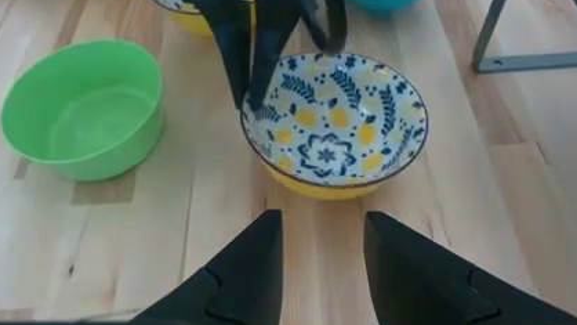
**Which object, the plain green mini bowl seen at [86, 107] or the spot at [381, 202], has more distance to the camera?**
The plain green mini bowl seen at [86, 107].

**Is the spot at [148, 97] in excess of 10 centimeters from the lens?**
Yes.

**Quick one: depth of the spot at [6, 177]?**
34.3 centimeters.

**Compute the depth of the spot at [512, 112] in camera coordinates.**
35.2 centimeters.

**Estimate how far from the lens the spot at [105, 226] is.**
31.6 centimeters.

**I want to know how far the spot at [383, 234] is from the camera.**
9.1 centimeters.

